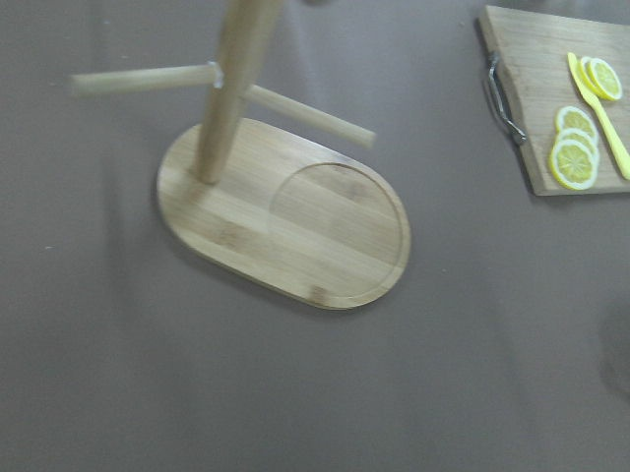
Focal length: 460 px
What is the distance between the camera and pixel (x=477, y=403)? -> about 38 centimetres
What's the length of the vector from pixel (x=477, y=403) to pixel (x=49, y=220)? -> about 36 centimetres
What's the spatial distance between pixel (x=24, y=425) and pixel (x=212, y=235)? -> about 17 centimetres
